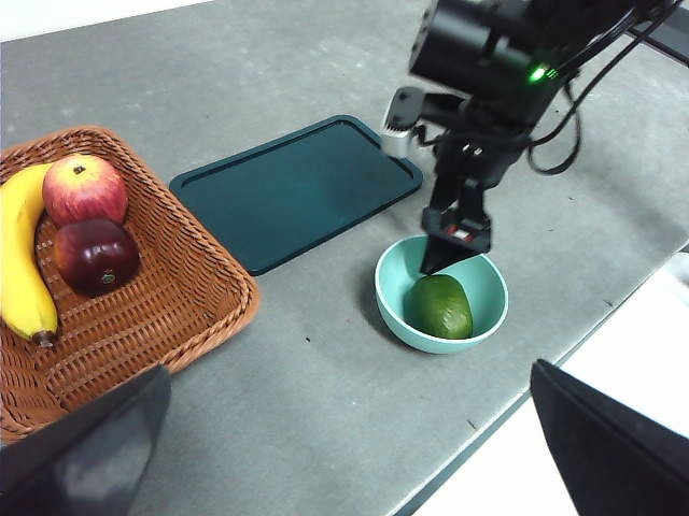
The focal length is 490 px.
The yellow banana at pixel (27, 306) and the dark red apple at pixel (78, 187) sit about 0.11 meters from each other.
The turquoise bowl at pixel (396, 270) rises 0.05 meters from the work surface.
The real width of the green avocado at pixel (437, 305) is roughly 0.06 meters.
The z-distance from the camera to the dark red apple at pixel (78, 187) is 0.43 meters.
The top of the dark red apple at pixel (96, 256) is 0.07 meters above the work surface.
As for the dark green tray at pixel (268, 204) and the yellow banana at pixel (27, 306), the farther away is the dark green tray.
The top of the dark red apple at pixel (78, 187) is 0.08 meters above the work surface.
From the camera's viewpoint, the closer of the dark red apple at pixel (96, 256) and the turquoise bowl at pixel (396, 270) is the dark red apple.
